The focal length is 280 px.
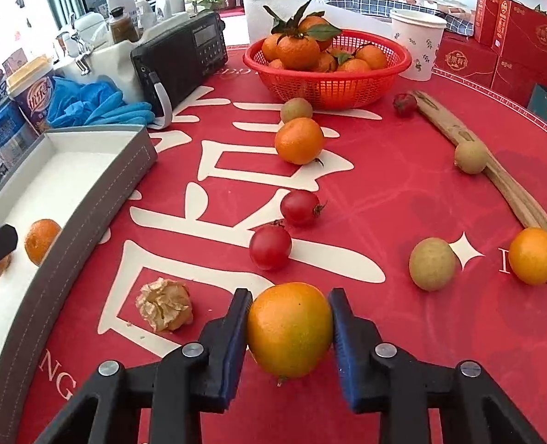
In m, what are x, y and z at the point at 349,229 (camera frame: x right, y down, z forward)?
(0.046, 0.005, 0.169)

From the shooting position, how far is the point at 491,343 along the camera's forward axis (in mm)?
110

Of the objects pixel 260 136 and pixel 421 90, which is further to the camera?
pixel 421 90

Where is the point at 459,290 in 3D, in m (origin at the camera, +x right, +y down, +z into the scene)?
(0.104, 0.039, 0.132)

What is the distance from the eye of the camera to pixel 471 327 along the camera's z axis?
118 millimetres

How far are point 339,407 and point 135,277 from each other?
14.2 centimetres

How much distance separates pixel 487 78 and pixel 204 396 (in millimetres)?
1456

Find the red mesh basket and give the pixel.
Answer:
[329, 86]

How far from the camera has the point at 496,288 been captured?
12.7cm

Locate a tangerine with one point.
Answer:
(300, 140)

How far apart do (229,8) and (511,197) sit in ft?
6.371

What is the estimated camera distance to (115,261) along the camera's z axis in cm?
17.7

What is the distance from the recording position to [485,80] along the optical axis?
2.960 ft

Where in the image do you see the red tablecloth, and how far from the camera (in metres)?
(426, 194), 0.178 metres

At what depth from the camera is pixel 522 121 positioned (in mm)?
230

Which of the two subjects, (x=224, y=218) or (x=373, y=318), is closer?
(x=373, y=318)

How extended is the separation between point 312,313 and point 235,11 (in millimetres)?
1850

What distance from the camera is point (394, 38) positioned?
27.1 centimetres

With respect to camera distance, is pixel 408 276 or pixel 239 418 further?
pixel 408 276

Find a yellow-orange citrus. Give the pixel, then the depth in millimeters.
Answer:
(290, 330), 91 millimeters

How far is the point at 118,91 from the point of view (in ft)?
0.862

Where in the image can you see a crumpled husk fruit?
(165, 305)
